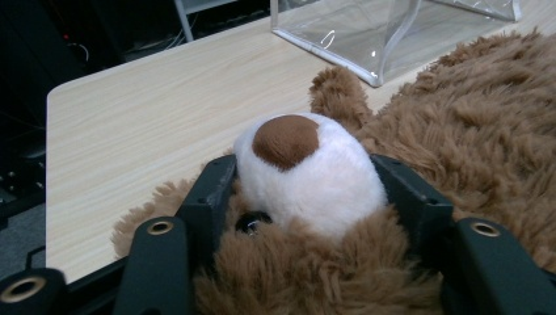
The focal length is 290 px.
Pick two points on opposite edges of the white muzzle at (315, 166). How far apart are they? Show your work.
Physical size ≈ 4.1 cm
Edge pixels: (255, 209), (355, 139)
Apparent size = √((355 - 255)² + (209 - 139)²) = 122 px
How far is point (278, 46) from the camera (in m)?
0.380
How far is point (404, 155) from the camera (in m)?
0.126
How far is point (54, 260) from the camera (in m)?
0.192
